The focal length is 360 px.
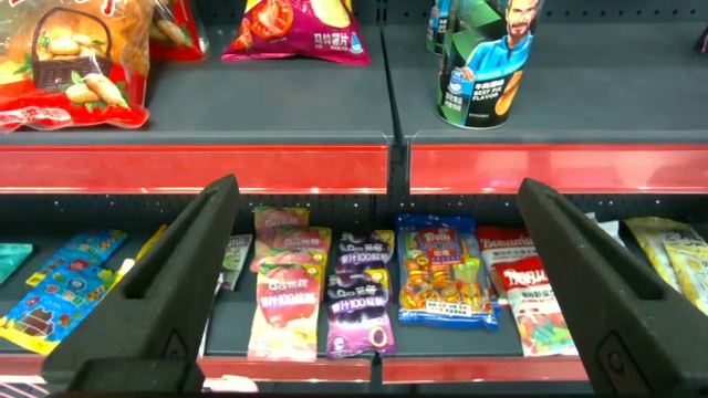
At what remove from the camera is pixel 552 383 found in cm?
61.2

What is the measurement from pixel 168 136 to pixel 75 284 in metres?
0.58

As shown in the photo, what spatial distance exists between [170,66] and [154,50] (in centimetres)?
3.5

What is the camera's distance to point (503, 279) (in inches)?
25.28

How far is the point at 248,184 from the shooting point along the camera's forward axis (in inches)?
11.88

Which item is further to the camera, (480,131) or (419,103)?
(419,103)

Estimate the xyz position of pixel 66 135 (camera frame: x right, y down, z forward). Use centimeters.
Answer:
(-25.0, -6.1, 30.9)

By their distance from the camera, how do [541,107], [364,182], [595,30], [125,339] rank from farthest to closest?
[595,30] → [541,107] → [364,182] → [125,339]

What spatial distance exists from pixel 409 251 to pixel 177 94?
0.47m

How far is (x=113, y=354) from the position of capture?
0.212 ft

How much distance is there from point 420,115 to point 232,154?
16.7 centimetres

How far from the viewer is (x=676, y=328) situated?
0.07 metres

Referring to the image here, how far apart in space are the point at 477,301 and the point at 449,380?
13.6 centimetres

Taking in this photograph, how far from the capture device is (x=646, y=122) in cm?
31.3

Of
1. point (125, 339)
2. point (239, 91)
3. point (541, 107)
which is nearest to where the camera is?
point (125, 339)

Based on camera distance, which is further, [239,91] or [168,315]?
[239,91]

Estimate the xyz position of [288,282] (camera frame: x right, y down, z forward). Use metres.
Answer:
(-0.119, 0.134, 0.629)

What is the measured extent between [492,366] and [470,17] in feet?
1.73

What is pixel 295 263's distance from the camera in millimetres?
656

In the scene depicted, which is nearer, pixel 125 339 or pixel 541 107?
pixel 125 339

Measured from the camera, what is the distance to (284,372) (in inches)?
22.72

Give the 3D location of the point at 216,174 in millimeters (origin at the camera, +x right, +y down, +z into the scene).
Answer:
(-118, -26, 302)

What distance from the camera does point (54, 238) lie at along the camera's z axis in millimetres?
793
